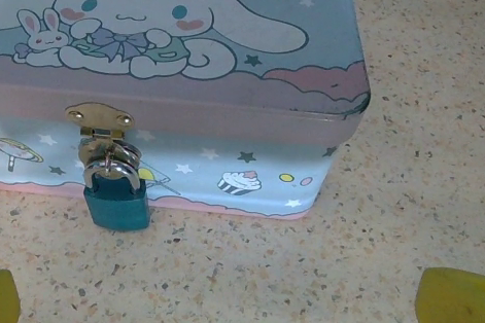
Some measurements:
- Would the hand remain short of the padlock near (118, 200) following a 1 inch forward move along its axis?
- yes
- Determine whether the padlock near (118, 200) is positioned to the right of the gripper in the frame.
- no
